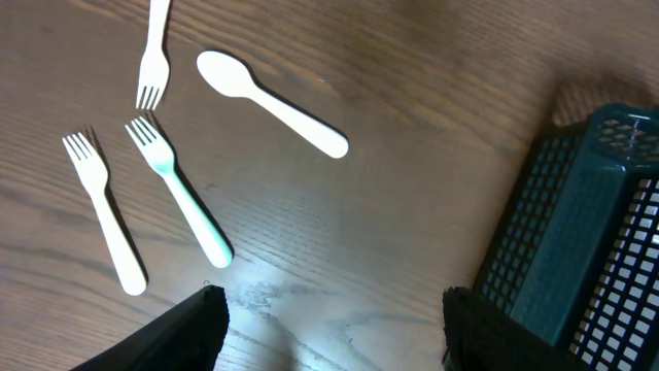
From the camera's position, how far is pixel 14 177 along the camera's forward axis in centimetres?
31.9

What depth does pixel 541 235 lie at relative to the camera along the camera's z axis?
260mm

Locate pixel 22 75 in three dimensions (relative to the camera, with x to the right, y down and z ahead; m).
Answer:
(-0.291, -0.104, 0.312)

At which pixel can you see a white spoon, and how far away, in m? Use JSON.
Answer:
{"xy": [274, 103], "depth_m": 0.317}

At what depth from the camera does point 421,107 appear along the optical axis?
324 millimetres

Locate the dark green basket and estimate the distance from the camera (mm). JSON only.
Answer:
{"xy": [577, 237], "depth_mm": 330}

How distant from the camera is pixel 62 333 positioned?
1.087 ft

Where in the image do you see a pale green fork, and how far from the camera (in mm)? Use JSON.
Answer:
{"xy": [181, 201], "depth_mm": 320}

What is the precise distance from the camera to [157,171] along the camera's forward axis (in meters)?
0.32

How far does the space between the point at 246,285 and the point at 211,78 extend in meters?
0.20

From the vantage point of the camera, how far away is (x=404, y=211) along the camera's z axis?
33.1cm

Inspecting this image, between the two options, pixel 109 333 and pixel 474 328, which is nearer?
pixel 474 328

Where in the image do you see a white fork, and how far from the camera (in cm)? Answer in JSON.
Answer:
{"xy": [103, 215], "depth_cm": 32.0}

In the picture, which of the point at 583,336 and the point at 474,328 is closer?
the point at 474,328

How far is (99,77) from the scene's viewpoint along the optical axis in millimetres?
314

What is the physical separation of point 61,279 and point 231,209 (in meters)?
0.18

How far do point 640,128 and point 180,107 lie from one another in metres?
0.38

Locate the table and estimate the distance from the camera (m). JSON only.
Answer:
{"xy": [432, 144], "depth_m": 0.327}

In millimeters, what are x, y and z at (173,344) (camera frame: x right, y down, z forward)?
(-32, 32, 67)

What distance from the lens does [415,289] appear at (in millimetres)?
337

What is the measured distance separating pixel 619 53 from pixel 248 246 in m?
0.41
